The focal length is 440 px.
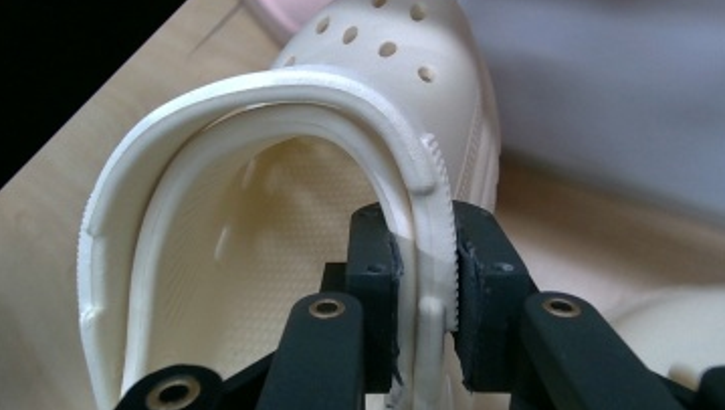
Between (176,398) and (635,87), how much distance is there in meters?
0.236

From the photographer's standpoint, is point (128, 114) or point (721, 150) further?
point (128, 114)

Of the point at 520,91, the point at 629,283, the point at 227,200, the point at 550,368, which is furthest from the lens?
the point at 520,91

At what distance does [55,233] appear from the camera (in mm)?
329

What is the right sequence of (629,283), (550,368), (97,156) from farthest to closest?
(97,156)
(629,283)
(550,368)

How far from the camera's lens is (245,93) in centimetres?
9.0

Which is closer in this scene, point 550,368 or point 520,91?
point 550,368

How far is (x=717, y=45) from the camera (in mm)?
206

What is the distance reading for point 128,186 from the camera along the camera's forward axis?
10.3 cm

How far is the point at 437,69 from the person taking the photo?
144 millimetres

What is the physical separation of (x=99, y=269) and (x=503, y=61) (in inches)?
8.87

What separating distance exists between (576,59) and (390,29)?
0.128 metres

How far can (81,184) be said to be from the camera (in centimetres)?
34.7

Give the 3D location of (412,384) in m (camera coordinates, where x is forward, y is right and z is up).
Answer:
(0.088, 0.010, -0.036)

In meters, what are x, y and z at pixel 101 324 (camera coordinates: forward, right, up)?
(0.116, -0.068, -0.031)

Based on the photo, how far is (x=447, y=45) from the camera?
6.10 inches

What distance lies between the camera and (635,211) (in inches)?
7.51

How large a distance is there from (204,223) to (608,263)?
164 millimetres

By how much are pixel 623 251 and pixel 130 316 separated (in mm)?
189

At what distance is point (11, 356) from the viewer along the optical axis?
0.931ft

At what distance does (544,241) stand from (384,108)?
0.144 meters

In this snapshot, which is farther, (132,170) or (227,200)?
(227,200)

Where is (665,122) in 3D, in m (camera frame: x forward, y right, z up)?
(0.197, 0.140, 0.038)
